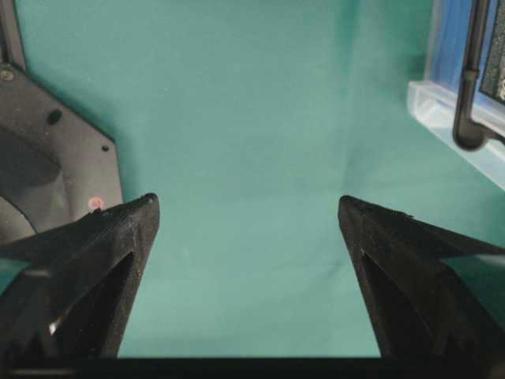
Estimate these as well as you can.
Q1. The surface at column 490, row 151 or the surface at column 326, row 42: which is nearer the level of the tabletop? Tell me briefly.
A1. It's the surface at column 326, row 42.

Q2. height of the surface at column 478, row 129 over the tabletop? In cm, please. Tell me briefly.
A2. It's 10.6 centimetres up.

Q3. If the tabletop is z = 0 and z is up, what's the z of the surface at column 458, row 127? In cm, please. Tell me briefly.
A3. Its height is 9.6 centimetres.

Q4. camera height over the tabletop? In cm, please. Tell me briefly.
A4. It's 37.5 centimetres up.

